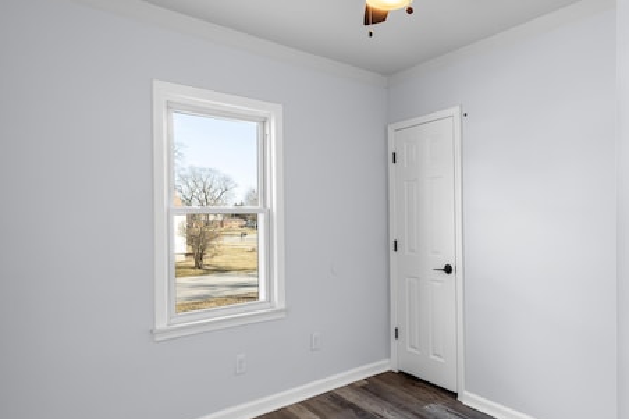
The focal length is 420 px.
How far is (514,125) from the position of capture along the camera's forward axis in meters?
2.78

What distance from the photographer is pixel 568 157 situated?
2466 mm

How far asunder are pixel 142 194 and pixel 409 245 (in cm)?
211

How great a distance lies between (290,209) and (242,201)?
353 millimetres

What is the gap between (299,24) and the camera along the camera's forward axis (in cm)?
284

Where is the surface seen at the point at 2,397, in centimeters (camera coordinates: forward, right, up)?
(224, -152, -93)

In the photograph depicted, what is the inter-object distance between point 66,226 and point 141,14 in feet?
4.29

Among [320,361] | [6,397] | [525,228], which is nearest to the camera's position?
[6,397]

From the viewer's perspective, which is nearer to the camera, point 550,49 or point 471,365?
point 550,49

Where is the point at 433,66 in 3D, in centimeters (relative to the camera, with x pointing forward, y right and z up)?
(336, 97, 116)

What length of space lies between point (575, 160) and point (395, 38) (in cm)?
147

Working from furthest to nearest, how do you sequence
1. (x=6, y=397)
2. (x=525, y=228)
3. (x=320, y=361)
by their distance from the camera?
(x=320, y=361), (x=525, y=228), (x=6, y=397)

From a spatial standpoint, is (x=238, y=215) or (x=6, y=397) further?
(x=238, y=215)

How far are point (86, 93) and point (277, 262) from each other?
1570mm

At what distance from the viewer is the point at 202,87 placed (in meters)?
2.89

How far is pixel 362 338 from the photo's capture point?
3608 millimetres

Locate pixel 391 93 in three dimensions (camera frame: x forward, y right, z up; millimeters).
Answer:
(3803, 711, 1044)

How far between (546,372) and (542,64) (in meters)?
1.99

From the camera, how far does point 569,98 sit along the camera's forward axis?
2459 mm

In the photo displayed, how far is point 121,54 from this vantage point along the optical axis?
2.62 metres

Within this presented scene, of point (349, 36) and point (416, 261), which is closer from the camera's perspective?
point (349, 36)

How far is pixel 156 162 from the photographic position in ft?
8.86

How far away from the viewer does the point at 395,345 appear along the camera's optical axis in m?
3.73
